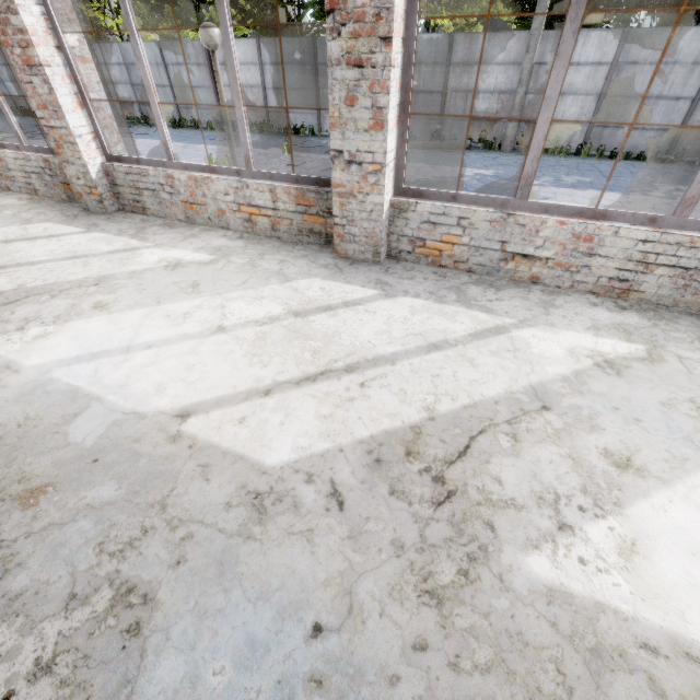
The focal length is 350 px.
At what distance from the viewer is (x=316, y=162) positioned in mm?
13258

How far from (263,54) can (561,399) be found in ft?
69.4

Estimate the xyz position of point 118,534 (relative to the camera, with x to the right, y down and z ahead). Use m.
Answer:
(-1.20, 0.96, 1.82)

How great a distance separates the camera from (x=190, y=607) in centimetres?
158

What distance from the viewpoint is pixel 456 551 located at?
5.73 feet

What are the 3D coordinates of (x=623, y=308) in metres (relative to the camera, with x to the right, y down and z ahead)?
(2.65, -0.40, 3.39)

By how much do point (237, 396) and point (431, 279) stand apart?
7.97 feet

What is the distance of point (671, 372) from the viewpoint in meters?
2.71

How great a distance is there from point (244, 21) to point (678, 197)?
22.1 metres

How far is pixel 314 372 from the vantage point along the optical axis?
2738 mm

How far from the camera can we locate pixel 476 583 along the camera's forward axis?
164 cm

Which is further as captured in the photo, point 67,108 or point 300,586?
point 67,108

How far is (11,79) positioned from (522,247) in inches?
1421

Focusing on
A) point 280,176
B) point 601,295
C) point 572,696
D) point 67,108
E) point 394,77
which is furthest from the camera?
point 67,108

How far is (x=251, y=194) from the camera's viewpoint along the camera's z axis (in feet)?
14.7

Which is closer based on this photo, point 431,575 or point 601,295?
point 431,575

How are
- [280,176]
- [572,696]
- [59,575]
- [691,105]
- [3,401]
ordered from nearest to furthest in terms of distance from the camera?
[572,696] < [59,575] < [3,401] < [280,176] < [691,105]

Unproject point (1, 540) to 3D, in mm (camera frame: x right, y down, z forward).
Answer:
(-1790, 981, 1799)

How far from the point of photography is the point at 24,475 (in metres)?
2.08

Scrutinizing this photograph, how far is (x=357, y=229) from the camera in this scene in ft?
13.0

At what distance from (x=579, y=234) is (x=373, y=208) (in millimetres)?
2012

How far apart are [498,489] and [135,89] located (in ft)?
91.6

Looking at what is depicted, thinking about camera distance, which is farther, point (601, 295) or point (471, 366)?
point (601, 295)
